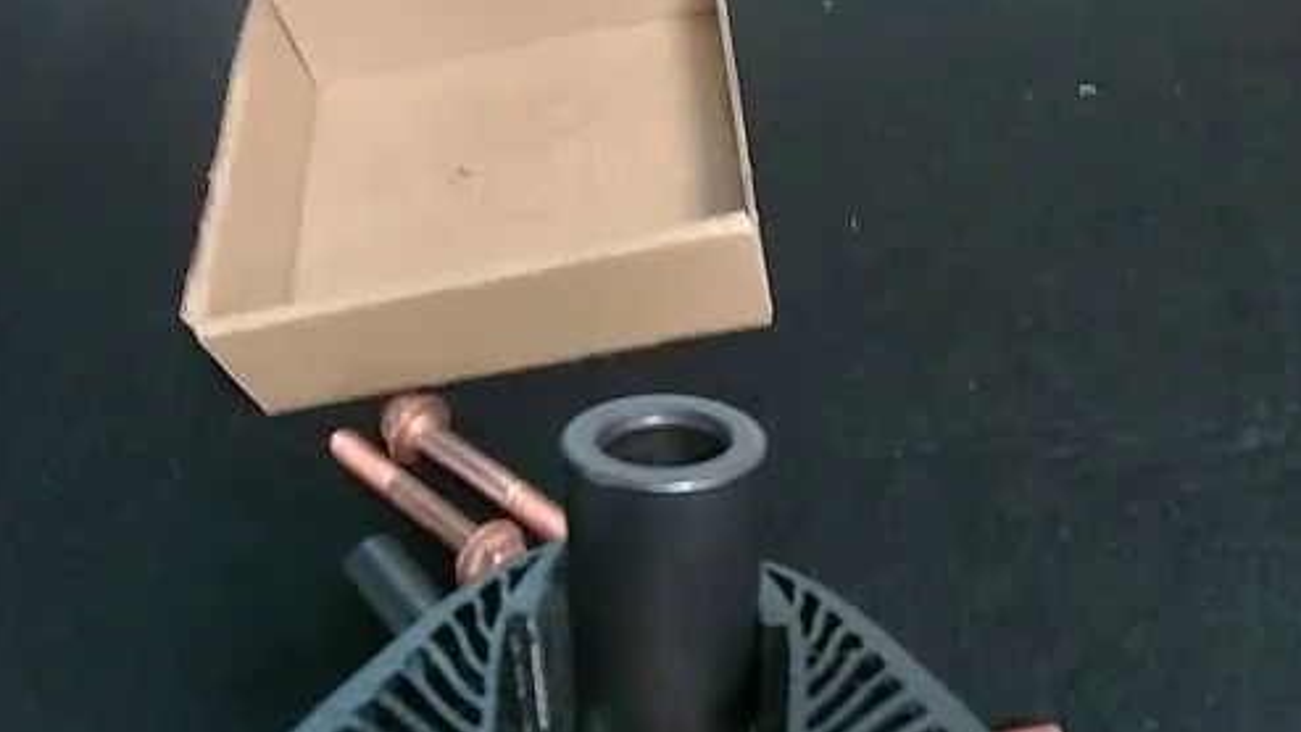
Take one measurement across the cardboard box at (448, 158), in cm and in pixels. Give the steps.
Actual size ≈ 16.5 cm
Edges: (205, 201), (739, 107)
Size in pixels = sqrt((739 - 205)^2 + (201 - 107)^2) = 542 px
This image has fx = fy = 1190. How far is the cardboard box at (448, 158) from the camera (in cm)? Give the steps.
Depth = focal length * actual size / size in pixels = 1190 * 16.5 / 542 = 36.2 cm
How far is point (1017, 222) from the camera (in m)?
0.348
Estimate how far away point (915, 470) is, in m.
0.306
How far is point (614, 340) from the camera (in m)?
0.335
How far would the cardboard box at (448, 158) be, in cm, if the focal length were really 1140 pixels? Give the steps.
Depth = focal length * actual size / size in pixels = 1140 * 16.5 / 542 = 34.7 cm
